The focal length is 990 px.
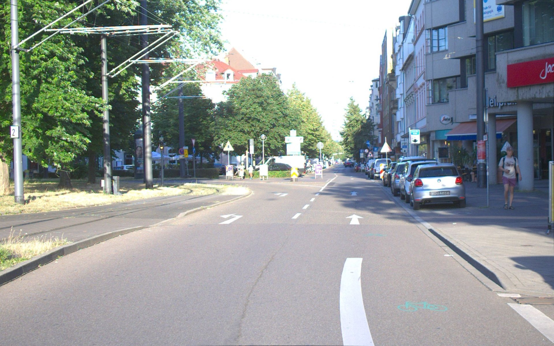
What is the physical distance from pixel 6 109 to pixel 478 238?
21480 millimetres

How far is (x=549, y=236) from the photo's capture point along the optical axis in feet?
62.7

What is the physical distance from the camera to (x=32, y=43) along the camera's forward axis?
34.7m

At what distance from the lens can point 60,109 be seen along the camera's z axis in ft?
114

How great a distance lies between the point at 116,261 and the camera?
1546cm

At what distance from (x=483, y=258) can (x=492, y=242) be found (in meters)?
3.37

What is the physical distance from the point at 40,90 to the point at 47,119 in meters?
1.50

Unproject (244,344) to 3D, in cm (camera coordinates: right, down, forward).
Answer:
(-25, 146, 825)

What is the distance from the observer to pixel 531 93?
3798 centimetres

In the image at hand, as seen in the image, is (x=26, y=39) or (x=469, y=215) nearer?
(x=469, y=215)

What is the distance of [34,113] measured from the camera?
3653 centimetres

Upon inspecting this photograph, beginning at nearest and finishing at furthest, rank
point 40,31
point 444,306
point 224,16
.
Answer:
point 444,306
point 40,31
point 224,16

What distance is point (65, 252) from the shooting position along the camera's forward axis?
15.6 meters

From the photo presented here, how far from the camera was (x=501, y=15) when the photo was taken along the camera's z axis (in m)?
47.8

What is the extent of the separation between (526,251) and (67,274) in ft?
24.5

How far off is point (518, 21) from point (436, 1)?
3126 cm

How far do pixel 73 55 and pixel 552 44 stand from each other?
706 inches

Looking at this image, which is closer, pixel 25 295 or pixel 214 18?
pixel 25 295

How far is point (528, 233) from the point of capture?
19972mm

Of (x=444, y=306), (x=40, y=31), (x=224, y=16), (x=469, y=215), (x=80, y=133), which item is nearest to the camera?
(x=444, y=306)

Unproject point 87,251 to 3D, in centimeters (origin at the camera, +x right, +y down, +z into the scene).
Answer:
(-326, 141, 1718)

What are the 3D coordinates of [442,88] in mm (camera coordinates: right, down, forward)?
(12852, -6185, 76077)
